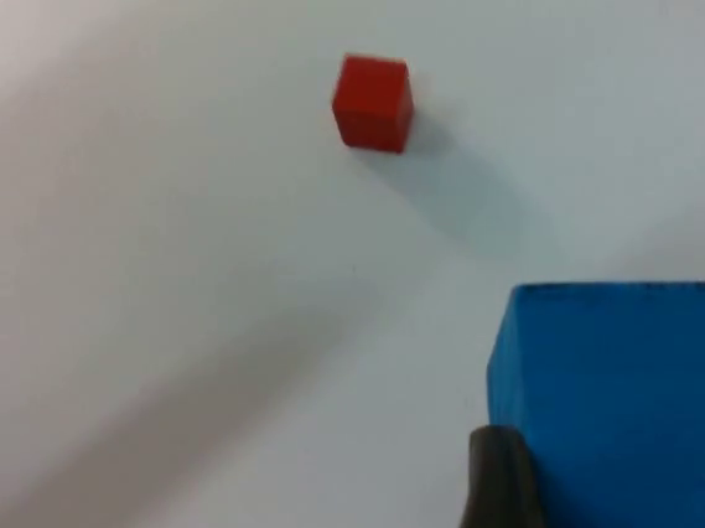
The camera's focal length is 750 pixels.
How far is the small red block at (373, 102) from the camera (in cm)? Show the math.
True size ≈ 4.0 cm
Endpoints: (367, 148), (380, 57)
Size in pixels = √((380 − 367)² + (148 − 57)²) = 92 px
Depth = focal length × true size / size in pixels = 750 × 4.0 / 92 = 32.6 cm
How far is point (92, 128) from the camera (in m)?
0.362
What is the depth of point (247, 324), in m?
0.317
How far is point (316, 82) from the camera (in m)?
0.362
